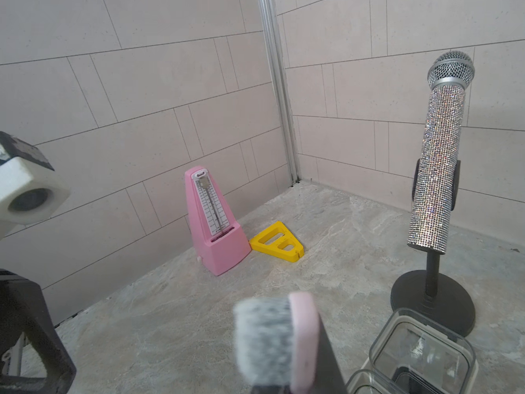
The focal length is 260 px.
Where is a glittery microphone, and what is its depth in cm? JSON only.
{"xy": [451, 72], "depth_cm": 31.1}
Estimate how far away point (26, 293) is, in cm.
18.2
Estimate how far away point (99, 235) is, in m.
0.588
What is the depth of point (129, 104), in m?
0.584
